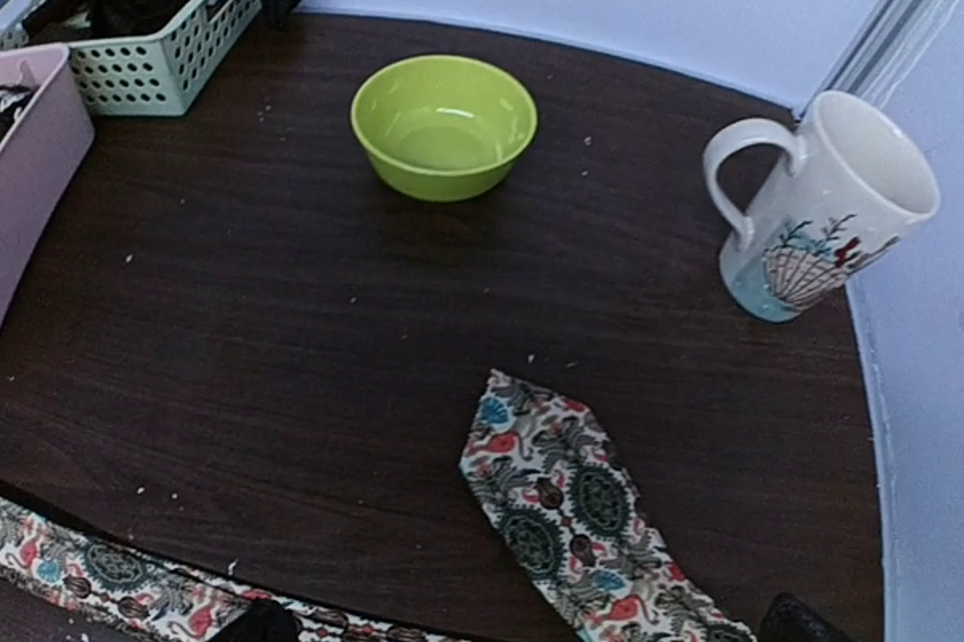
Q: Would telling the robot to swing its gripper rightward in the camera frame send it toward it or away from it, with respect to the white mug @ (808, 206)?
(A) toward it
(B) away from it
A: A
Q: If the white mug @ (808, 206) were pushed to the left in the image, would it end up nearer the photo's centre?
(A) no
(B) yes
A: B
